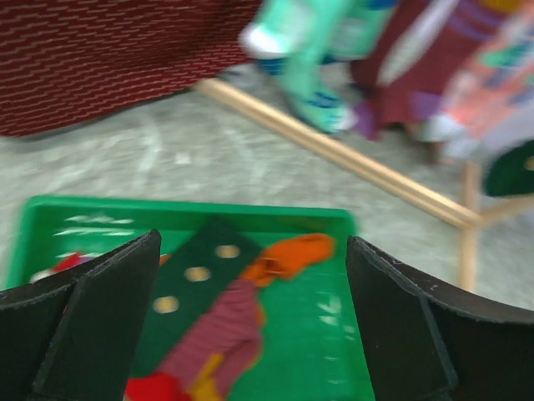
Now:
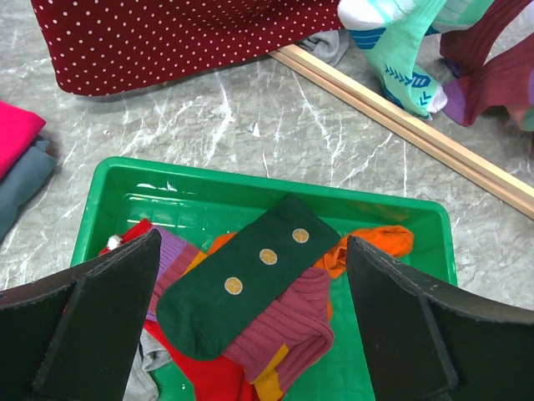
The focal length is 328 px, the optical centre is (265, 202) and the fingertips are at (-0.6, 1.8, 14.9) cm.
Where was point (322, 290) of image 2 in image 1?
[249, 299]
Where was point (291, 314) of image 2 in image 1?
[220, 324]
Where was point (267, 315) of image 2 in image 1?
[198, 328]
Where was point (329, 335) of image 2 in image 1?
[260, 340]
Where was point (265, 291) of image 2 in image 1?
[196, 307]
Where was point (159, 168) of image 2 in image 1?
[88, 201]
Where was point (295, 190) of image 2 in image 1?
[222, 211]
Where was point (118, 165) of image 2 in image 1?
[46, 203]
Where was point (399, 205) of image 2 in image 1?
[316, 215]
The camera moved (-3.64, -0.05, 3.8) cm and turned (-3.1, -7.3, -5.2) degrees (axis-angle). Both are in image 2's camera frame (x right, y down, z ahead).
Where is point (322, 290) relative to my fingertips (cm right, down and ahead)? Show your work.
In image 1: (249, 299)
Lens distortion: small
With the camera's turn undone = (249, 299) rotated by (3.1, 7.3, 5.2) degrees = (283, 280)
Shift in x = 283 − 322 = -39 px
Pixels from centre = 283 − 265 = 18 px
Depth = (focal length × move right − pixels from centre × move ahead) ÷ shift = (328 × (-3.64) − 18 × 3.8) ÷ (-39) = (-1193.92 − 68.4) ÷ (-39) = -1262.32 ÷ (-39) = 32.4 cm
Right of the camera = (x − centre x) × depth ÷ focal length = (322 − 265) × 32.4 ÷ 328 = 5.6 cm
Down from the camera = (y − centre y) × depth ÷ focal length = (290 − 202) × 32.4 ÷ 328 = 8.7 cm
From the fingertips = (right, down, depth) − fingertips = (5.6, 8.7, 32.4) − (-0.6, 1.8, 14.9) = (6.2, 6.9, 17.5) cm
Is that point where the fingertips would close? no
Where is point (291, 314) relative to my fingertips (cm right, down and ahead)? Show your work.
In image 1: (220, 324)
Lens distortion: small
With the camera's turn undone = (220, 324) rotated by (3.1, 7.3, 5.2) degrees = (253, 300)
Shift in x = 253 − 291 = -38 px
Pixels from centre = 253 − 265 = -12 px
Depth = (focal length × move right − pixels from centre × move ahead) ÷ shift = (328 × (-3.64) − (-12) × 3.8) ÷ (-38) = (-1193.92 − (-45.6)) ÷ (-38) = -1148.32 ÷ (-38) = 30.2 cm
Right of the camera = (x − centre x) × depth ÷ focal length = (291 − 265) × 30.2 ÷ 328 = 2.4 cm
Down from the camera = (y − centre y) × depth ÷ focal length = (314 − 202) × 30.2 ÷ 328 = 10.3 cm
From the fingertips = (right, down, depth) − fingertips = (2.4, 10.3, 30.2) − (-0.6, 1.8, 14.9) = (3.0, 8.5, 15.3) cm
Is that point where the fingertips would close? no
